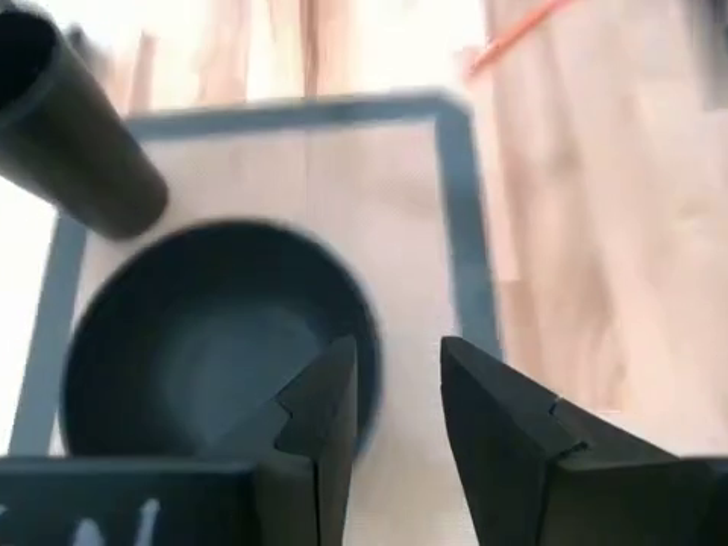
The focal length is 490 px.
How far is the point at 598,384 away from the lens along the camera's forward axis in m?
0.283

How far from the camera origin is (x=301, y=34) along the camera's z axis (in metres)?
0.399

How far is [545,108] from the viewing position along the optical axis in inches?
14.13

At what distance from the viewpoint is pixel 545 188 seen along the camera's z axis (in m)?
0.333

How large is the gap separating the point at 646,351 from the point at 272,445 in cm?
29.0

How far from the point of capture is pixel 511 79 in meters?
0.371

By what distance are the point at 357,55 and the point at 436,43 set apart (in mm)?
63

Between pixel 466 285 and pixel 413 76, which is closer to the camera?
pixel 466 285

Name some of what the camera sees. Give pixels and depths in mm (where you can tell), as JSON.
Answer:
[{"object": "bowl", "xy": [210, 357], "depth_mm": 280}, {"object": "cup", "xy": [28, 99]}]

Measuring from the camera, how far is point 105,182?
10.99 inches

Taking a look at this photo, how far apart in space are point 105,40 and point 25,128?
9.39 inches

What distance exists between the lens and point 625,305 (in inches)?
11.80

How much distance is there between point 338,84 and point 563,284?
0.220 meters

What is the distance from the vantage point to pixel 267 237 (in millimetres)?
252

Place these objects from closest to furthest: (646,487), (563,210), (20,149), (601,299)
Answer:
(646,487), (20,149), (601,299), (563,210)

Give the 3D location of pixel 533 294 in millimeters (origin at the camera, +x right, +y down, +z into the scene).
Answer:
(105, 14, 305)

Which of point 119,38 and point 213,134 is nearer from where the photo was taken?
point 213,134

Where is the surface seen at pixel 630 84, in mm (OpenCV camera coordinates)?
(197, -140, 364)
